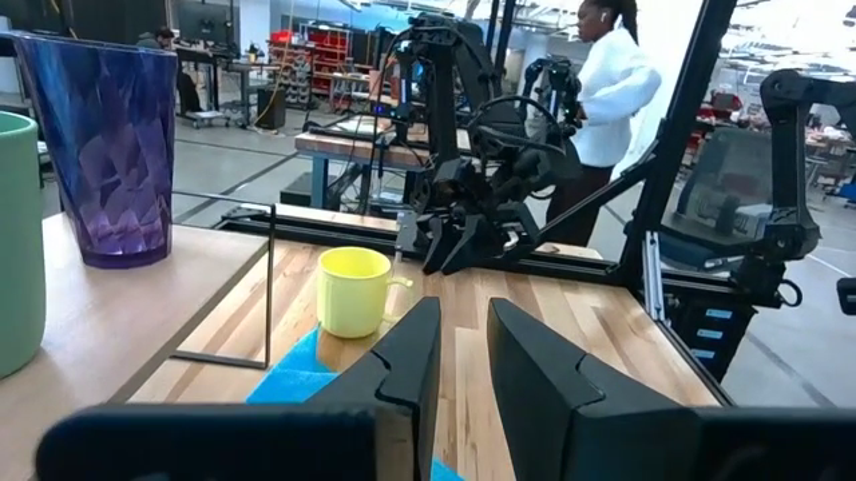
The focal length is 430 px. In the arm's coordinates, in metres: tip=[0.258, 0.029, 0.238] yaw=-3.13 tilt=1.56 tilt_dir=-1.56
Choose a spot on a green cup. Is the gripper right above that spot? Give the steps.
Green cup: at (22, 253)
Going straight down, the gripper lands: below the image
Offset right in the image ≈ -0.200 m
Offset up in the image ≈ 0.092 m
Image right, in the arm's axes = (cos(yaw), sin(yaw)) = (cos(-3.13), sin(-3.13)) = (-1.000, -0.012)
Image up, in the arm's axes = (-sin(yaw), cos(yaw)) = (0.012, -1.000)
Move = offset right · image right + offset up · image up = -0.200 · (-1.000, -0.012) + 0.092 · (0.012, -1.000) = (0.201, -0.090) m
Target = tip + move = (0.258, 0.029) + (0.201, -0.090) = (0.459, -0.061) m
Length of the move = √(0.201² + (-0.090)²) = 0.220 m
Lined up (within 0.02 m)? 0.220 ≥ 0.02, so no
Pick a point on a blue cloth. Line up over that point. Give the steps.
Blue cloth: at (298, 376)
Going straight down, the gripper lands: below the image
Offset right in the image ≈ -0.099 m
Offset up in the image ≈ 0.204 m
Image right, in the arm's axes = (cos(yaw), sin(yaw)) = (cos(-3.13), sin(-3.13)) = (-1.000, -0.012)
Image up, in the arm's axes = (-sin(yaw), cos(yaw)) = (0.012, -1.000)
Move = offset right · image right + offset up · image up = -0.099 · (-1.000, -0.012) + 0.204 · (0.012, -1.000) = (0.101, -0.203) m
Target = tip + move = (0.258, 0.029) + (0.101, -0.203) = (0.359, -0.174) m
Length of the move = √(0.101² + (-0.203)²) = 0.227 m
Already lined up (within 0.02 m)? 0.227 ≥ 0.02, so no
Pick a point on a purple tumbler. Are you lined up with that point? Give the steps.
Purple tumbler: at (102, 84)
Going straight down, the gripper lands: below the image
Offset right in the image ≈ -0.225 m
Offset up in the image ≈ 0.195 m
Image right, in the arm's axes = (cos(yaw), sin(yaw)) = (cos(-3.13), sin(-3.13)) = (-1.000, -0.012)
Image up, in the arm's axes = (-sin(yaw), cos(yaw)) = (0.012, -1.000)
Move = offset right · image right + offset up · image up = -0.225 · (-1.000, -0.012) + 0.195 · (0.012, -1.000) = (0.227, -0.192) m
Target = tip + move = (0.258, 0.029) + (0.227, -0.192) = (0.485, -0.163) m
Length of the move = √(0.227² + (-0.192)²) = 0.297 m
Lined up (within 0.02 m)? 0.297 ≥ 0.02, so no
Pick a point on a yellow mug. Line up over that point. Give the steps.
Yellow mug: at (345, 289)
Going straight down, the gripper lands: below the image
Offset right in the image ≈ -0.086 m
Offset up in the image ≈ 0.349 m
Image right, in the arm's axes = (cos(yaw), sin(yaw)) = (cos(-3.13), sin(-3.13)) = (-1.000, -0.012)
Image up, in the arm's axes = (-sin(yaw), cos(yaw)) = (0.012, -1.000)
Move = offset right · image right + offset up · image up = -0.086 · (-1.000, -0.012) + 0.349 · (0.012, -1.000) = (0.090, -0.348) m
Target = tip + move = (0.258, 0.029) + (0.090, -0.348) = (0.348, -0.319) m
Length of the move = √(0.090² + (-0.348)²) = 0.359 m
Already lined up (within 0.02 m)? 0.359 ≥ 0.02, so no
